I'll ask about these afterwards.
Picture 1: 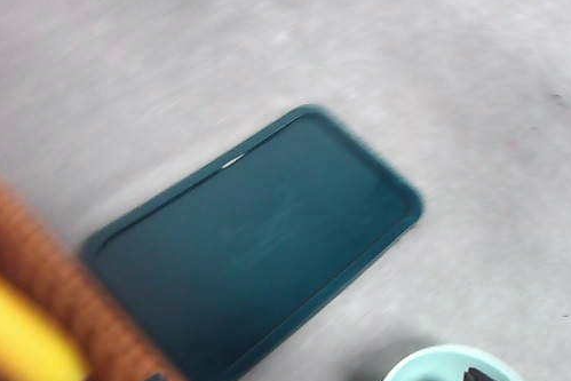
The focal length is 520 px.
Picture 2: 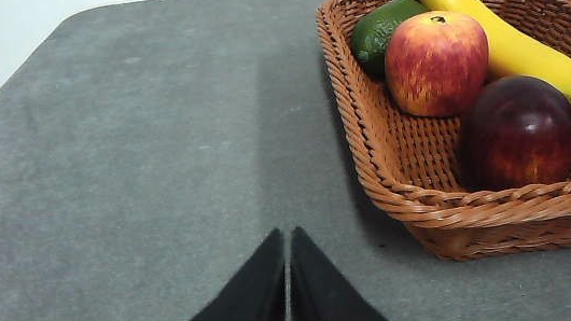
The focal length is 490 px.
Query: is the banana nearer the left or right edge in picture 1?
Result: Left.
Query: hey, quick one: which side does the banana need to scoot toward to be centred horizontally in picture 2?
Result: Left.
